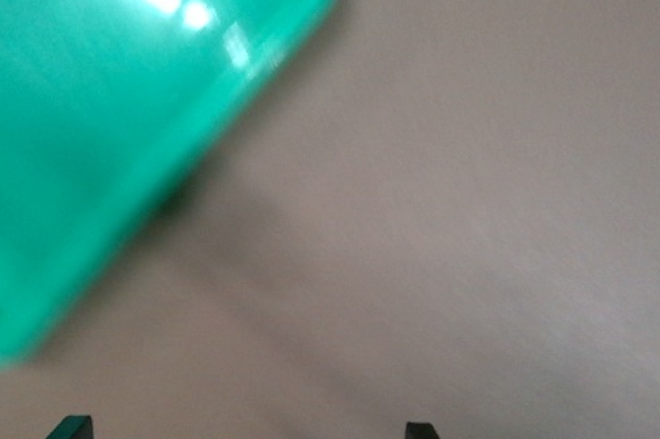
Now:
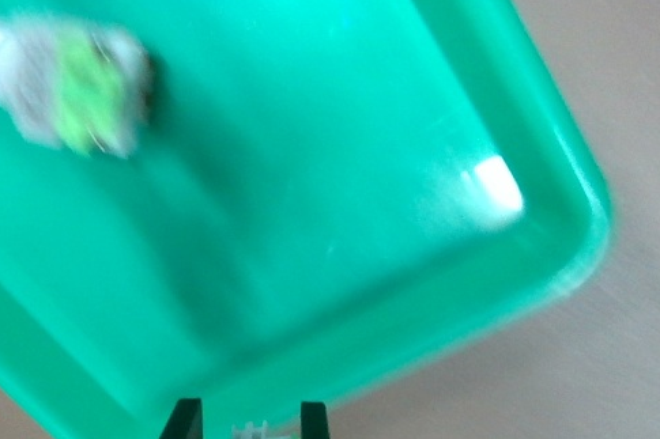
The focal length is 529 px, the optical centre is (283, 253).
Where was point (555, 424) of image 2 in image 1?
[404, 198]
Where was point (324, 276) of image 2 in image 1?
[141, 88]
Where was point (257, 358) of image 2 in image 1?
[103, 197]
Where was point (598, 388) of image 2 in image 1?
[425, 143]
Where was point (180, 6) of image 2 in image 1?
out of view
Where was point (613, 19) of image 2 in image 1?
out of view
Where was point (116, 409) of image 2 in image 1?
out of view
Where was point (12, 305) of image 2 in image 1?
out of view
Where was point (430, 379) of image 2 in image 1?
[270, 178]
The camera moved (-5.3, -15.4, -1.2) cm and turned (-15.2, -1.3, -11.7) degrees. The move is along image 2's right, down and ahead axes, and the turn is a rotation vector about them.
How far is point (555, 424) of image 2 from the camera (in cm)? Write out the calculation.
Same point in image 1: (404, 198)
Lens distortion: small
Corrected for the turn = (404, 198) rotated by (15.2, 1.3, 11.7) degrees = (448, 78)
Parallax in y = 78 - 424 = -346 px
Pixels from centre = 78 - 253 = -175 px
Depth = (focal length · move down - pixels from centre · move ahead) / parallax = (529 · (-15.4) - (-175) · (-1.2)) / (-346) = (-8146.6 - 210) / (-346) = -8356.6 / (-346) = 24.2 cm
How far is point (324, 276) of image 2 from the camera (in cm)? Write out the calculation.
Same point in image 1: (141, 88)
Lens distortion: small
Corrected for the turn = (141, 88) rotated by (15.2, 1.3, 11.7) degrees = (192, -111)
Parallax in y = -111 - 276 = -387 px
Pixels from centre = -111 - 253 = -364 px
Depth = (focal length · move down - pixels from centre · move ahead) / parallax = (529 · (-15.4) - (-364) · (-1.2)) / (-387) = (-8146.6 - 436.8) / (-387) = -8583.4 / (-387) = 22.2 cm
